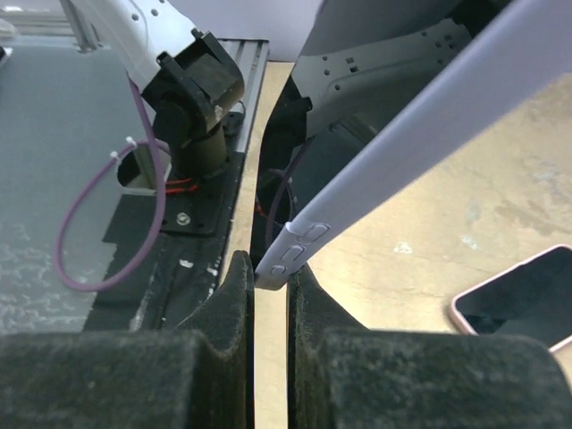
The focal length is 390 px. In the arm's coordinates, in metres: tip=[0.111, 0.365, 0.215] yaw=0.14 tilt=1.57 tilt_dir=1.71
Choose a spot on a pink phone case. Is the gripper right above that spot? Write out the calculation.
Pink phone case: pixel (455, 315)
Going straight down, the gripper lands at: (281, 400)
Gap right in the picture: about 0.155 m
Gap up in the picture: about 0.066 m
Picture right, in the arm's axes = (cos(yaw), sin(yaw)) = (cos(0.14), sin(0.14)) = (0.990, 0.140)
Picture up, in the arm's axes = (-sin(yaw), cos(yaw)) = (-0.140, 0.990)
Move = gap right * picture right + gap up * picture up = 0.155 * (0.990, 0.140) + 0.066 * (-0.140, 0.990) = (0.144, 0.087) m
New position = tip + move = (0.111, 0.365) + (0.144, 0.087) = (0.255, 0.452) m
Length of the move = sqrt(0.144^2 + 0.087^2) = 0.168 m
Lined up (within 0.02 m)? 0.168 >= 0.02, so no
